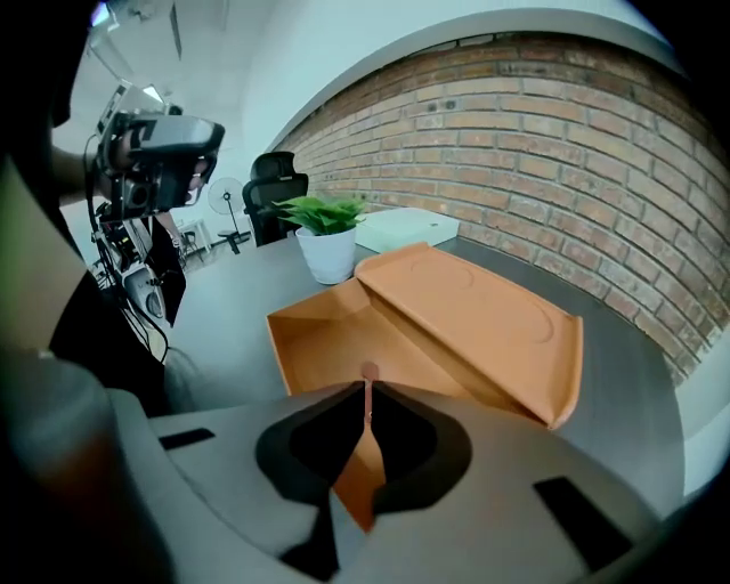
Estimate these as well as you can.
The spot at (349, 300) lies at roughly 234 mm from the camera.
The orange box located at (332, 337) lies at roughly 220 mm from the camera.
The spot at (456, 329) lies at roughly 141 mm from the camera.
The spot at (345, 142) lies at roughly 776 mm from the camera.
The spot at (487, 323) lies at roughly 143 mm from the camera.
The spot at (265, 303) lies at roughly 289 mm from the camera.
